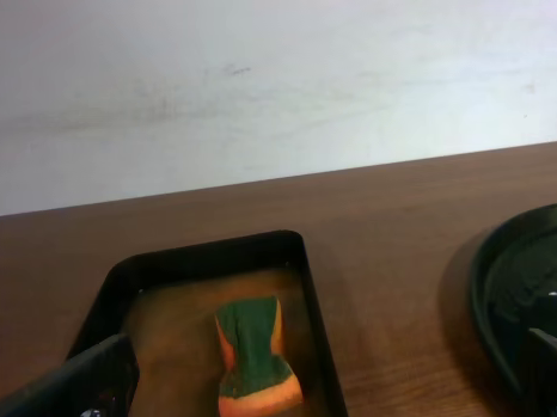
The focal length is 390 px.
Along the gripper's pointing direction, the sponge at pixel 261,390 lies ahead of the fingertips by 4 in.
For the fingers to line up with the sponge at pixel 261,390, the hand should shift 2 in to the left.
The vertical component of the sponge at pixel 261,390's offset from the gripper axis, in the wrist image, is 6 in down.
